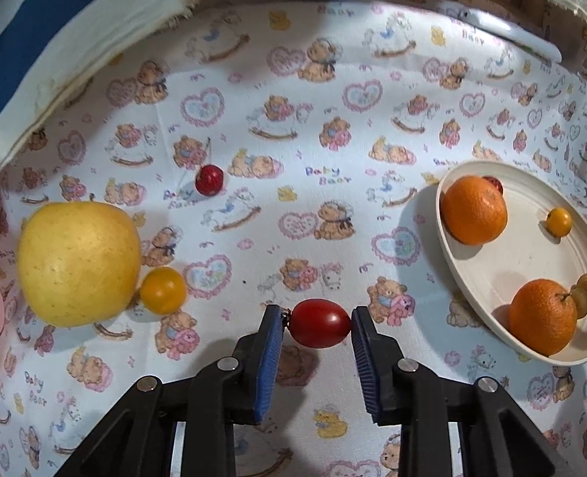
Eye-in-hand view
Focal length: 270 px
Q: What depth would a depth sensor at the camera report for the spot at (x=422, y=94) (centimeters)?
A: Roughly 20.4 centimetres.
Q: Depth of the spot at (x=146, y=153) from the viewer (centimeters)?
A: Roughly 20.7 centimetres.
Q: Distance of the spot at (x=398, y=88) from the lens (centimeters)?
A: Roughly 19.8 centimetres.
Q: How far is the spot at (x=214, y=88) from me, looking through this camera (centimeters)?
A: Roughly 18.1 centimetres.
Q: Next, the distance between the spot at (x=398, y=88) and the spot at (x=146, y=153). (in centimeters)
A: Roughly 22.6 centimetres.
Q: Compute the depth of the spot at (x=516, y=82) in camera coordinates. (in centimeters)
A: Roughly 18.6 centimetres.
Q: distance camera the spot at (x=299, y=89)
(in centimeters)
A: Roughly 19.2 centimetres.
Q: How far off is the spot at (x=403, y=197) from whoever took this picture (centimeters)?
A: Roughly 20.9 centimetres.
